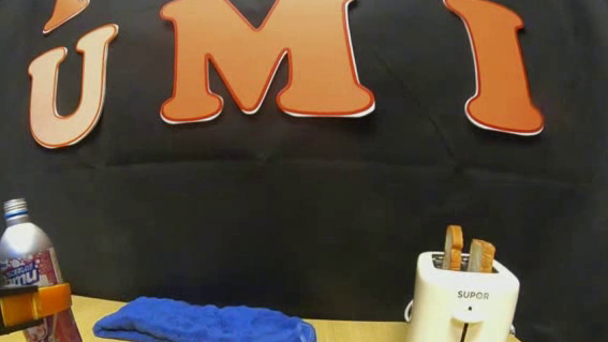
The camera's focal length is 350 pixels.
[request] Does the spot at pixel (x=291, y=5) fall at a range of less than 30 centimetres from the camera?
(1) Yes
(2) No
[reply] (2) No
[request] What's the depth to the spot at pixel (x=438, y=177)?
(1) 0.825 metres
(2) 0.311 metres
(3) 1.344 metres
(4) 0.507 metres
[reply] (4) 0.507 metres
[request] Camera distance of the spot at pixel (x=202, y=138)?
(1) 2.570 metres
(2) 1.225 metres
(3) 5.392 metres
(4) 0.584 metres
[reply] (4) 0.584 metres
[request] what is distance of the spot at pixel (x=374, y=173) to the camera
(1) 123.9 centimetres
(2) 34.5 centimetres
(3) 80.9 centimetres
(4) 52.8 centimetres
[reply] (4) 52.8 centimetres
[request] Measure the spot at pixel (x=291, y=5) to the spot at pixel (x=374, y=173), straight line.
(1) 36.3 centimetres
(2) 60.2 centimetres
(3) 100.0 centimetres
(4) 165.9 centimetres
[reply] (1) 36.3 centimetres
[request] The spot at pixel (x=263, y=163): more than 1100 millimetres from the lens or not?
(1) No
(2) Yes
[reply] (1) No
